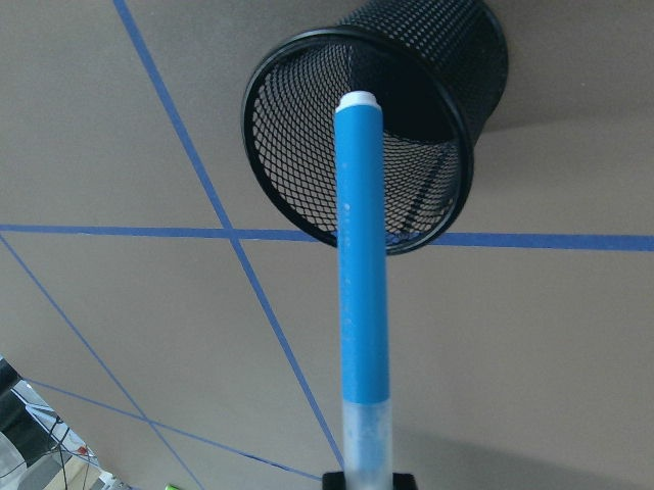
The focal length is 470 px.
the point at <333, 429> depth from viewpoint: 53.4 cm
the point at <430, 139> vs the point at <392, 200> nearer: the point at <392, 200>
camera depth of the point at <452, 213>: 17.2 cm
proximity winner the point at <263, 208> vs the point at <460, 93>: the point at <460, 93>
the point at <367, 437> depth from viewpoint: 13.6 cm
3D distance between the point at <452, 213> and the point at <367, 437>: 8.3 cm
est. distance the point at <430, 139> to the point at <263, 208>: 14.9 cm
